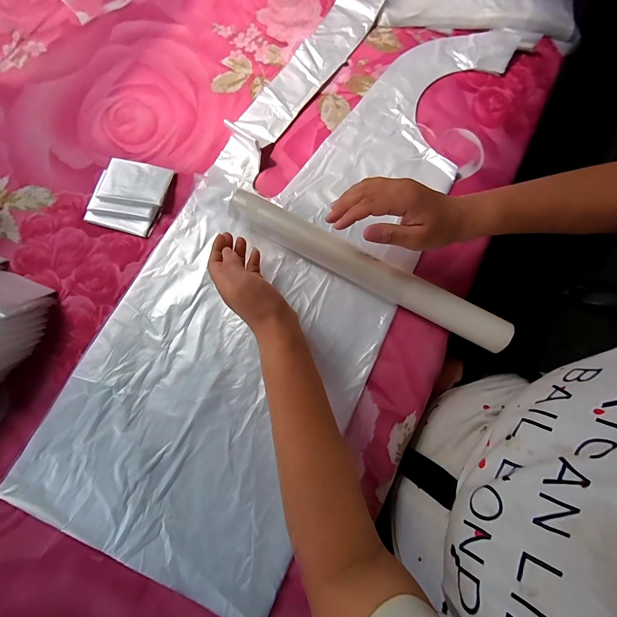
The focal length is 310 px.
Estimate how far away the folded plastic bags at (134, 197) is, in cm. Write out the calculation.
Edge pixels: (141, 162), (115, 230)
True size: about 9.5 cm
Size in pixels = sqrt((141 - 115)^2 + (230 - 162)^2) = 73 px
Distance = focal length * true size / size in pixels = 310 * 9.5 / 73 = 40.3 cm
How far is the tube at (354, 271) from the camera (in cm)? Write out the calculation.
Edge pixels: (230, 202), (509, 343)
True size: about 37.8 cm
Size in pixels = sqrt((509 - 230)^2 + (343 - 202)^2) = 313 px
Distance = focal length * true size / size in pixels = 310 * 37.8 / 313 = 37.4 cm
